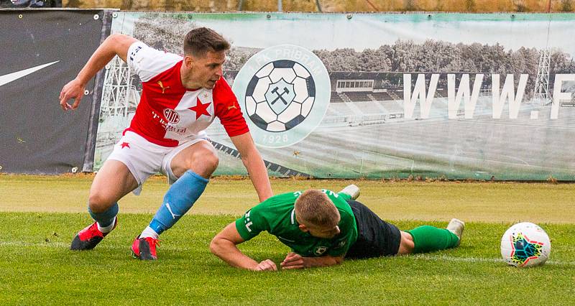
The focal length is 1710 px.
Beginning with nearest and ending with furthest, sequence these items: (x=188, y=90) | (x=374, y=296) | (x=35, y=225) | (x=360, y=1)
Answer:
(x=374, y=296) < (x=188, y=90) < (x=35, y=225) < (x=360, y=1)

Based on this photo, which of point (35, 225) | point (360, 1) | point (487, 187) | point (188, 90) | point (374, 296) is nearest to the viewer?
point (374, 296)

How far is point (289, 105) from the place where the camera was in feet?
93.2

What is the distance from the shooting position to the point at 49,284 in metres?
11.0

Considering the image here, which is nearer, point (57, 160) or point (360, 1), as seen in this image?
point (57, 160)

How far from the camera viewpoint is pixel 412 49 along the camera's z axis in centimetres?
2847

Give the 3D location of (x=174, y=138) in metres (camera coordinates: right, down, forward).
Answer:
(-0.95, -0.12, 14.29)

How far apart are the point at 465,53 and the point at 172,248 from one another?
46.8 feet

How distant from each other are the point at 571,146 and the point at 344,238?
1549 centimetres

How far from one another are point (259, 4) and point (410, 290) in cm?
2516

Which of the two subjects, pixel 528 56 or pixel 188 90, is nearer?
pixel 188 90

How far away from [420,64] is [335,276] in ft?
55.8

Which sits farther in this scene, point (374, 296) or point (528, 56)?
point (528, 56)

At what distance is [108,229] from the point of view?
14.5 m

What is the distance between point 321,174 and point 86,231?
13.7 m

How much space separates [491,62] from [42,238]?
1358 cm

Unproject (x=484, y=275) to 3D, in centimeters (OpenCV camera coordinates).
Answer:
(135, 84, 1174)

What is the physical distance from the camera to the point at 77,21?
1170 inches

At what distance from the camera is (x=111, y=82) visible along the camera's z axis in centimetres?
2923

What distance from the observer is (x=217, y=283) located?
11211 millimetres

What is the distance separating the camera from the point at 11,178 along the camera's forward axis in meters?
28.4

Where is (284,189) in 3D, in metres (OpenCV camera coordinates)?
(-0.04, 0.54, 25.37)

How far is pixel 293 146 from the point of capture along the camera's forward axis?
1112 inches
